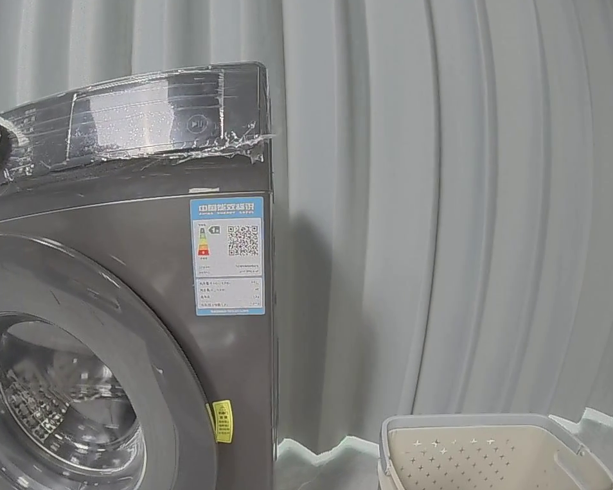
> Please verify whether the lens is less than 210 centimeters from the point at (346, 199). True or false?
True
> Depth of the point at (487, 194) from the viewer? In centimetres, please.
Approximately 90.9 centimeters
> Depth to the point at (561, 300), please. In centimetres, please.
Approximately 96.2 centimeters
